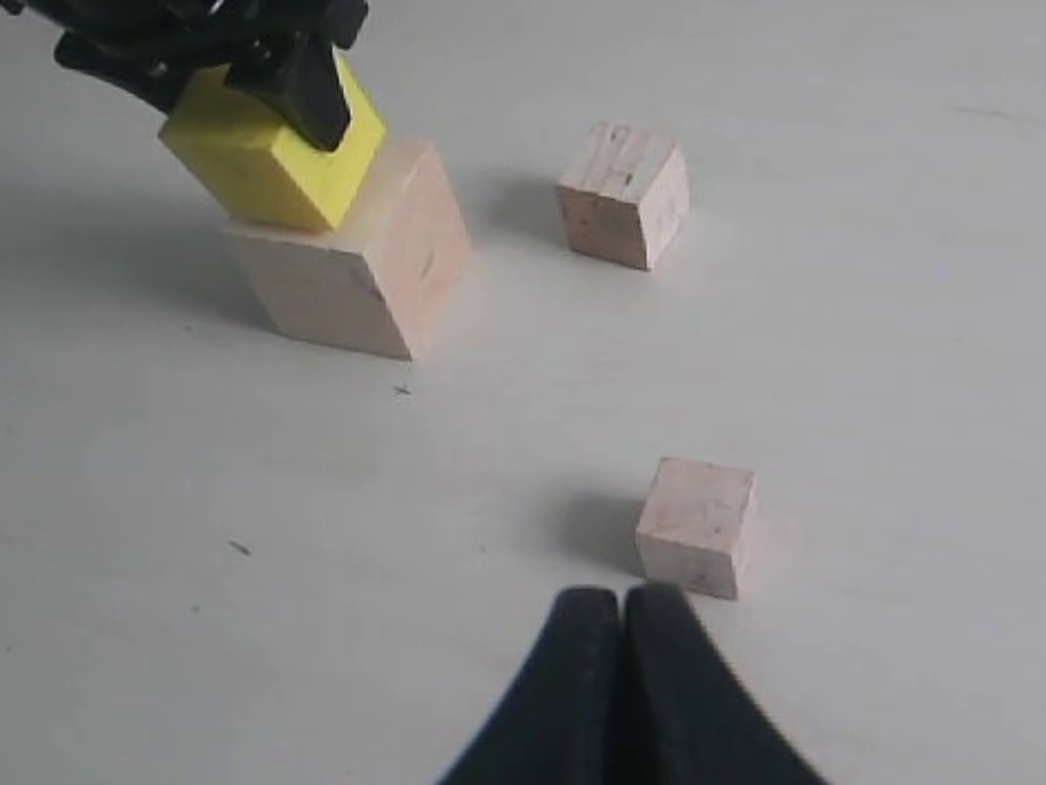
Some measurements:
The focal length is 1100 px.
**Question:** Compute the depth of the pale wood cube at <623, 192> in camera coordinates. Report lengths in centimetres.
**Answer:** 53.7 centimetres.

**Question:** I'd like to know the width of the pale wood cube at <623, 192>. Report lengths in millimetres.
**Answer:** 70 millimetres.

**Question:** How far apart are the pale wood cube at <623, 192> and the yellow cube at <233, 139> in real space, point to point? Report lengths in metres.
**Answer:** 0.181 metres.

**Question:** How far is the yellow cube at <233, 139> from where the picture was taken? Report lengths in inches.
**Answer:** 18.1 inches.

